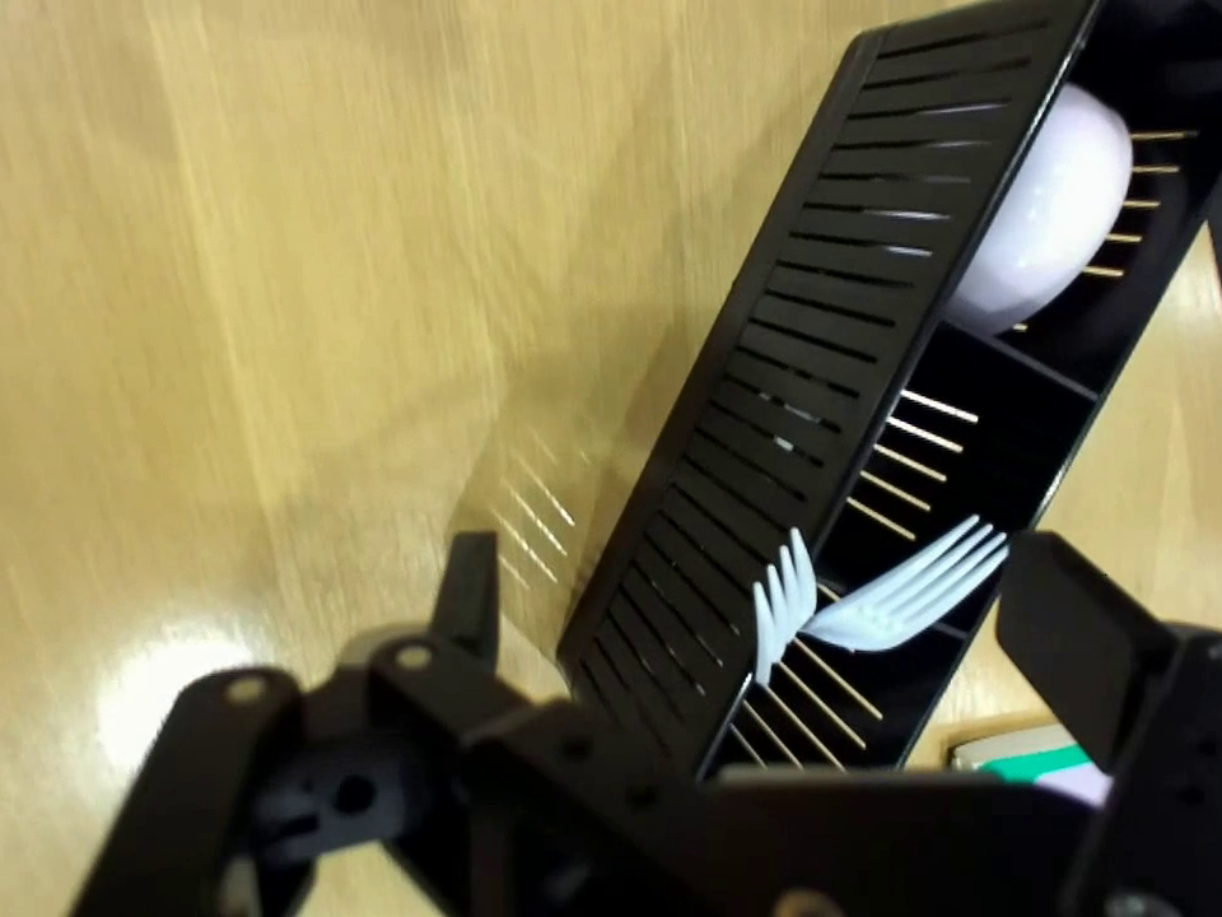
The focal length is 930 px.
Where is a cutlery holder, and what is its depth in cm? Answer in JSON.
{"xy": [821, 441], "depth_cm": 25.0}
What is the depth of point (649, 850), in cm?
7.7
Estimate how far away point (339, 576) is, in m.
0.308
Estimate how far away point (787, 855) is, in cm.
7.5
